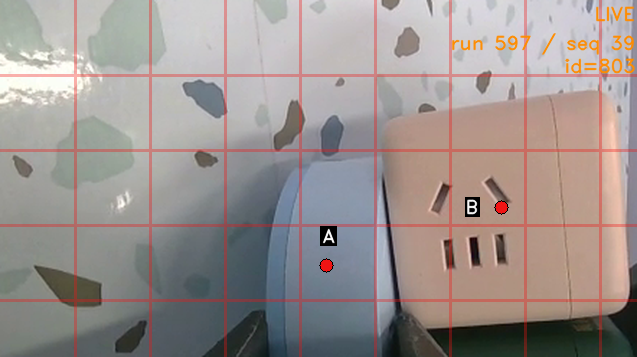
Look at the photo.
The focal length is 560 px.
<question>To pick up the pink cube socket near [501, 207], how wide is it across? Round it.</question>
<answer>Somewhere near 2 inches.</answer>
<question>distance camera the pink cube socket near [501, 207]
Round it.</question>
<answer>Its depth is about 5 inches.</answer>
